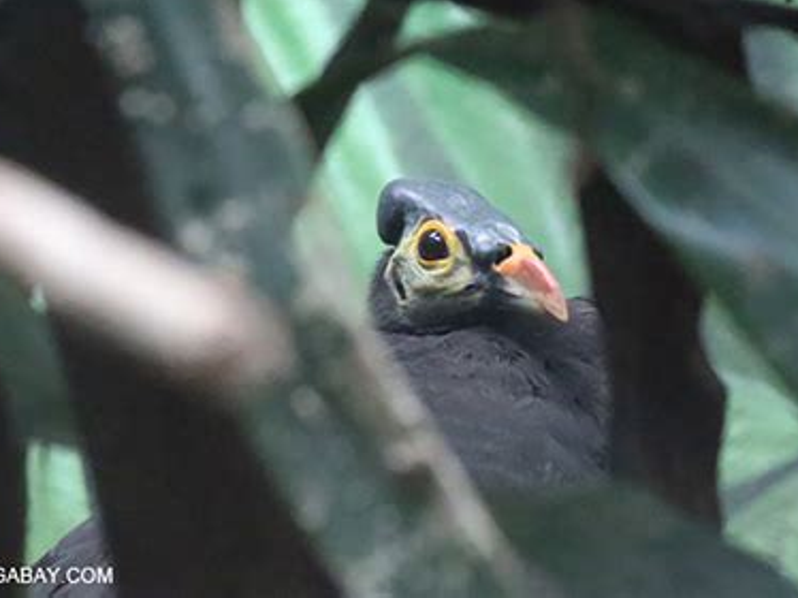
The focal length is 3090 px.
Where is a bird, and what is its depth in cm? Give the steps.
Position in the image: (491, 338)
Edges: (395, 180), (577, 483)
Apparent size = √((577 - 395)² + (483 - 180)²) = 353 px
Real size ≈ 17.0 cm
Distance from the camera = focal length × real size / apparent size = 3090 × 17.0 / 353 = 148.8 cm
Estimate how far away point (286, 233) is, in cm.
76.2
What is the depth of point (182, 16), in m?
0.779
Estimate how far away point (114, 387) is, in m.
0.851
